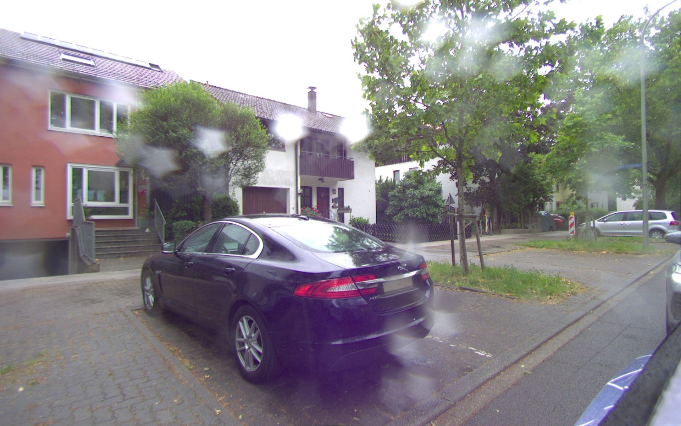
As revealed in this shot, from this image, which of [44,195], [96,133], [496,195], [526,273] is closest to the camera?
[526,273]

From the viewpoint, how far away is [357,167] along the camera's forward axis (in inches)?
861

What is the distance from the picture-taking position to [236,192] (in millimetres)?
15364

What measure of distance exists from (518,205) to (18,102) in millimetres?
27115

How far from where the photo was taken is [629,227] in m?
19.9

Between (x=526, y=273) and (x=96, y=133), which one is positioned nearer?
(x=526, y=273)

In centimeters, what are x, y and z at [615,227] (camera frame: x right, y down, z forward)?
(1621, 101, 2040)

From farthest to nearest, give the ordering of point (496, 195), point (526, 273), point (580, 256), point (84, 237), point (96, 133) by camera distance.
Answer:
1. point (496, 195)
2. point (96, 133)
3. point (580, 256)
4. point (84, 237)
5. point (526, 273)

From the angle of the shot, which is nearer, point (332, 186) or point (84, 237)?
point (84, 237)

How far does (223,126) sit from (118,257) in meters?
5.23

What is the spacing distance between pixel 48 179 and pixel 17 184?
87 centimetres

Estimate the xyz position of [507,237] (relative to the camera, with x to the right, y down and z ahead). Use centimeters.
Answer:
(1001, 160, 2054)

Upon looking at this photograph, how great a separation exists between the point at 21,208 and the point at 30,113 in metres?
3.39

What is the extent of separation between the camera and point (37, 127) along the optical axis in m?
13.0

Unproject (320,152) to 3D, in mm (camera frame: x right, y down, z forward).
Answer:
(-862, -3141, 20215)

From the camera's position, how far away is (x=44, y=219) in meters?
13.1

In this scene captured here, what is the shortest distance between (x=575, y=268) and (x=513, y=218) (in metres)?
19.3

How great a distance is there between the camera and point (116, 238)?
39.2 ft

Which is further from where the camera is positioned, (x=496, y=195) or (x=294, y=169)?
(x=496, y=195)

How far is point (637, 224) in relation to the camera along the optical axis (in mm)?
19669

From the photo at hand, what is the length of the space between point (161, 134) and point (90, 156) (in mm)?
6141

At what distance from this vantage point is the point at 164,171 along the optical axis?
11.0 metres

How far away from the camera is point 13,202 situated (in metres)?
12.5
